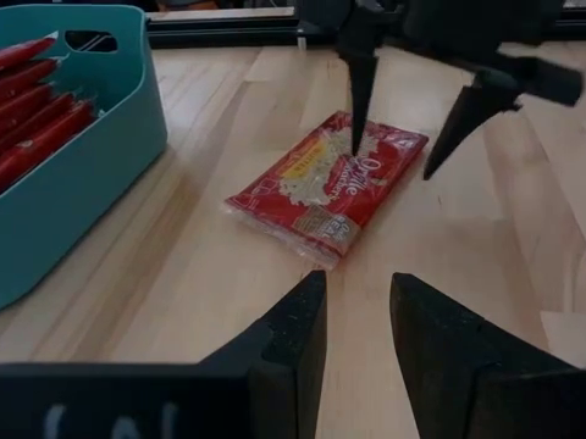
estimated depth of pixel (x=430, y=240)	27.3 cm.
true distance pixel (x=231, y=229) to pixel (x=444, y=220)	16.1 cm.
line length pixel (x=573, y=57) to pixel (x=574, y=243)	32.9 cm.
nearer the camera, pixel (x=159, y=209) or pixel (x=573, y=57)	Pixel (x=159, y=209).
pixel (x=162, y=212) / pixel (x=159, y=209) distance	0.7 cm.
